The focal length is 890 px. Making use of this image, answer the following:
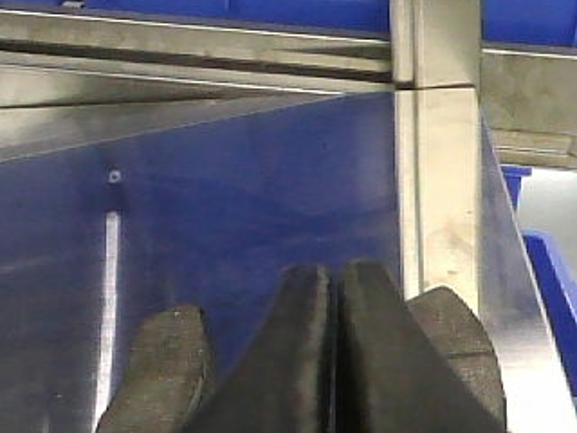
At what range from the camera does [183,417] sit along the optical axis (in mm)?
349

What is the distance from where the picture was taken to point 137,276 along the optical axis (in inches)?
17.89

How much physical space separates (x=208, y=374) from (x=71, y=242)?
155 millimetres

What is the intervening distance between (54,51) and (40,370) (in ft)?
1.249

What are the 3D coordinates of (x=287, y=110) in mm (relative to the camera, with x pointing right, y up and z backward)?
(0, 75, -636)

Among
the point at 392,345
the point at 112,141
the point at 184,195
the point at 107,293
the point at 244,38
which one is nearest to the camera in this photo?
the point at 392,345

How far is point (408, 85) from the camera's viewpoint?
2.157 feet

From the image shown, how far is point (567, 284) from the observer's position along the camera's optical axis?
112.7 centimetres

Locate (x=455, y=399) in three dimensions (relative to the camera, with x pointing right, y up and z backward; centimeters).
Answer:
(1.6, -1.7, -8.5)

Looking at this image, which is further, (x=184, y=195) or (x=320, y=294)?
(x=184, y=195)

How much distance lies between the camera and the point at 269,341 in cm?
9.6

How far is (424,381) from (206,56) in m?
0.638

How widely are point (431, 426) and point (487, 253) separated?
1.232ft

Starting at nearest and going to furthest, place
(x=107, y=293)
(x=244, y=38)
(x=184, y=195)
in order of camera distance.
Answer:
(x=107, y=293)
(x=184, y=195)
(x=244, y=38)

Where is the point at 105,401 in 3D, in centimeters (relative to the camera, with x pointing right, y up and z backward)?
(-7.2, -7.3, -37.3)

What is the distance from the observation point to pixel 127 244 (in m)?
0.484

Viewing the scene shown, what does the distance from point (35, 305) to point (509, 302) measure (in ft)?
0.724

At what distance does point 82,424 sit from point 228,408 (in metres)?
0.293

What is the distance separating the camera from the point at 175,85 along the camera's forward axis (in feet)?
2.209

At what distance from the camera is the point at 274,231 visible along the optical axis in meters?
0.487

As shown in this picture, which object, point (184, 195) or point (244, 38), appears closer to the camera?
point (184, 195)

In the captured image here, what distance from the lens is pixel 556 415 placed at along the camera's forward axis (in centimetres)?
33.9

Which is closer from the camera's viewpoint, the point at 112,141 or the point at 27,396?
the point at 27,396
